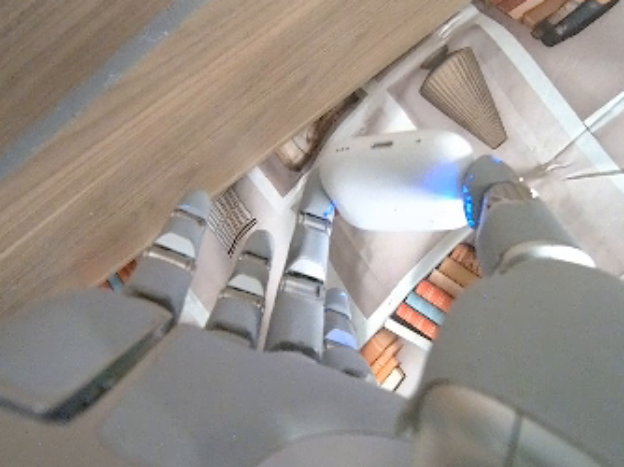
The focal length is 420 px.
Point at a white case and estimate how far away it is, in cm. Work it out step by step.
Pixel: (397, 180)
Edges: (398, 131), (398, 232)
Apparent size = 232 - 131 = 101 px
True size ≈ 3.5 cm
Depth = focal length * true size / apparent size = 420 * 3.5 / 101 = 14.6 cm
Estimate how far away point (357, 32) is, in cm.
45.2
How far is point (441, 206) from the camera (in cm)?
14.1
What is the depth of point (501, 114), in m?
0.51
